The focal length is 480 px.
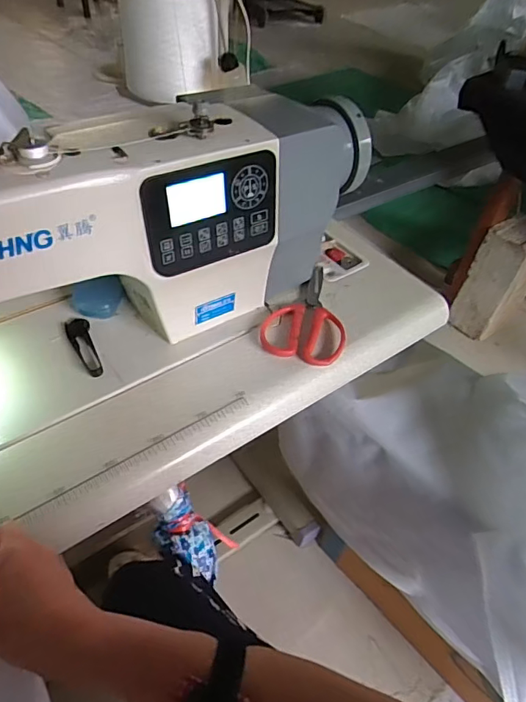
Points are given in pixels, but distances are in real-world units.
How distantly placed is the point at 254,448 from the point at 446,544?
0.571m

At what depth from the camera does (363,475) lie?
2.766 feet

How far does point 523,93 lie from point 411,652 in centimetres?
142.7

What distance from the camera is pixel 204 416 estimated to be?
516 millimetres

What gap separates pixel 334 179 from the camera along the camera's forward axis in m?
0.576

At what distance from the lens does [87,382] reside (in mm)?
530

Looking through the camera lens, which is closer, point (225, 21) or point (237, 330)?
point (237, 330)

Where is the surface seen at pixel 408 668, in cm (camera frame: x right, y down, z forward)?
(30.3, 66.2, 100.3)

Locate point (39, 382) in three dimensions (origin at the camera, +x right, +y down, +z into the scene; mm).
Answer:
(-248, 35, 533)

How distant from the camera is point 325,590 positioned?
3.547ft

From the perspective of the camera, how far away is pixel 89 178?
1.338 ft

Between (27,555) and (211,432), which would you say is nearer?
(27,555)

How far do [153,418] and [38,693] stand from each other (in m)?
0.242

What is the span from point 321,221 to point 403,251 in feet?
3.817

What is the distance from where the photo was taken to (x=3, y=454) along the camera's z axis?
46.8 centimetres

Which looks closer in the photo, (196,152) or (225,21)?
(196,152)

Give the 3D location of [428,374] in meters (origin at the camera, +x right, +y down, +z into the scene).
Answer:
(0.293, 0.042, 0.853)

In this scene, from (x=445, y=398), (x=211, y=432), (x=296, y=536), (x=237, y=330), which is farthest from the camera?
(x=296, y=536)

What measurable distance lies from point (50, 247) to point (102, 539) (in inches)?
35.20

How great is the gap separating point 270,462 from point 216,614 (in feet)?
2.123

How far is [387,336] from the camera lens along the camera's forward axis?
2.062ft

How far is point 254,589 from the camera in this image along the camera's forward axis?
104.5cm

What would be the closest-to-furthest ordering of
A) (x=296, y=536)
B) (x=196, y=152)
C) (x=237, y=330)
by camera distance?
(x=196, y=152), (x=237, y=330), (x=296, y=536)
